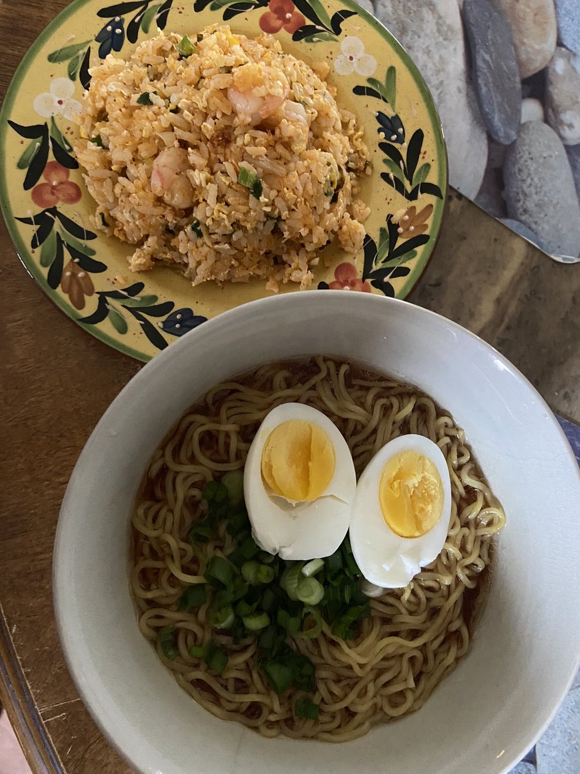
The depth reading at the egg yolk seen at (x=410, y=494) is 311 millimeters.
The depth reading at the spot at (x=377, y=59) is 346 millimeters.
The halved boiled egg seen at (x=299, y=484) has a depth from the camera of 306 millimeters.
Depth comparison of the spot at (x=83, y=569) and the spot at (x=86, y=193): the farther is the spot at (x=86, y=193).
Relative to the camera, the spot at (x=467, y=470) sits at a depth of 319 millimeters.
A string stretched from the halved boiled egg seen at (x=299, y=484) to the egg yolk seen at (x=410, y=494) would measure 43 millimeters.
